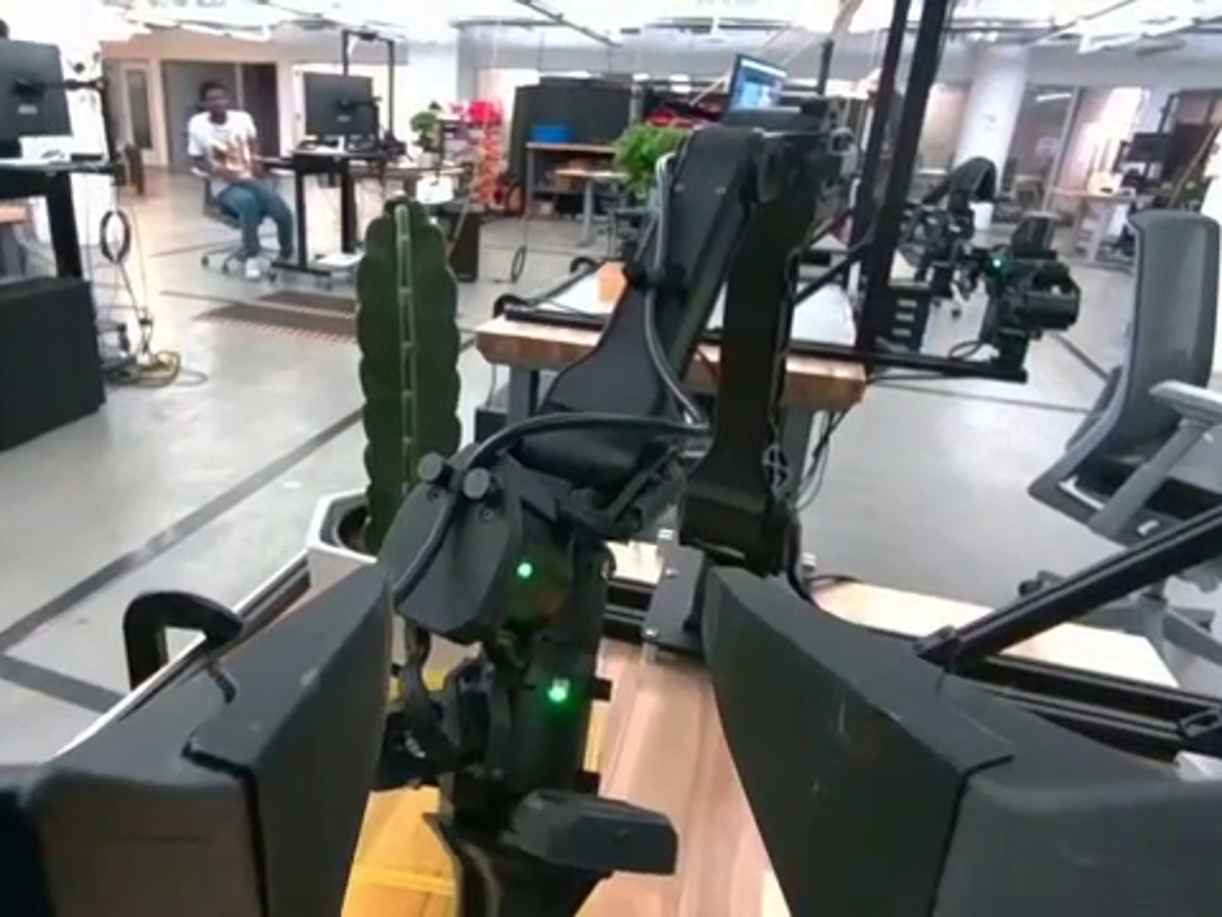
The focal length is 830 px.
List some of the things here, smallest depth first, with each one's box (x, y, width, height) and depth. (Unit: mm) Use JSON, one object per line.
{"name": "green cactus", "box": [356, 199, 105, 354], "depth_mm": 529}
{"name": "white plant pot", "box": [306, 492, 68, 99], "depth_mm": 543}
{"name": "black monitor", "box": [726, 53, 61, 57], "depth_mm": 2823}
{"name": "brown floor mat", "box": [201, 303, 155, 38], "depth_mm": 5152}
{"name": "green leafy plant", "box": [410, 107, 33, 43], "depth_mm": 5311}
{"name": "black monitor", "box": [303, 74, 79, 64], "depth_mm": 5355}

